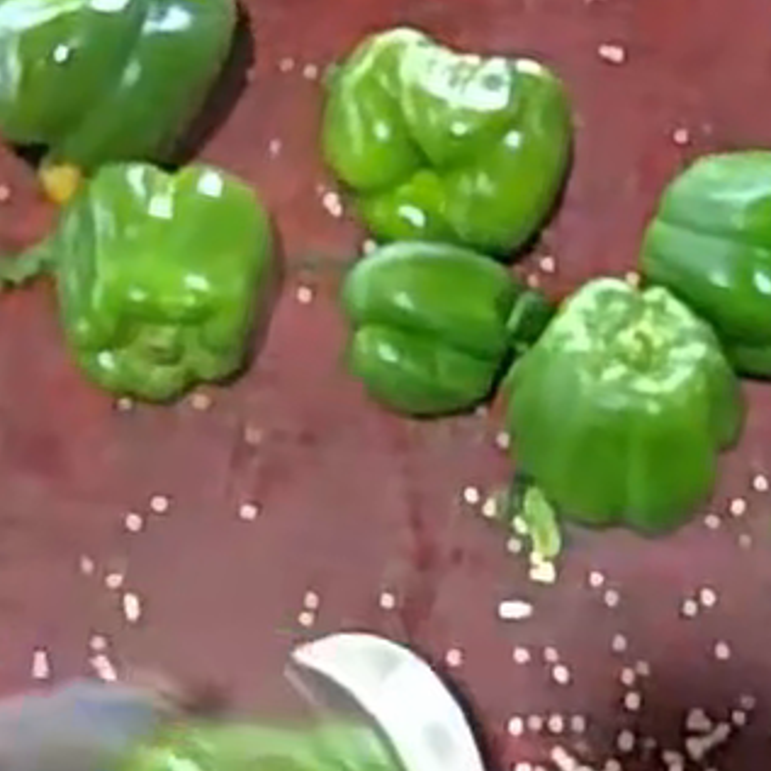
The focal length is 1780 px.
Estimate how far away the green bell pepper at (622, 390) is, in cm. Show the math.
Endpoints: (619, 276), (621, 528)
True size ≈ 8.4 cm
Size in the image = √((621 - 619)² + (528 - 276)²) = 252 px
Distance = focal length × true size / size in the image = 1780 × 8.4 / 252 = 59.3 cm
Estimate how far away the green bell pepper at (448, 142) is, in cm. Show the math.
Endpoints: (321, 142), (572, 142)
True size ≈ 8.9 cm
Size in the image = 572 - 321 = 251 px
Distance = focal length × true size / size in the image = 1780 × 8.9 / 251 = 63.1 cm
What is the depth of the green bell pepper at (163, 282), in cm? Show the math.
Endpoints: (148, 163), (148, 403)
True size ≈ 8.3 cm
Size in the image = 403 - 163 = 240 px
Distance = focal length × true size / size in the image = 1780 × 8.3 / 240 = 61.6 cm
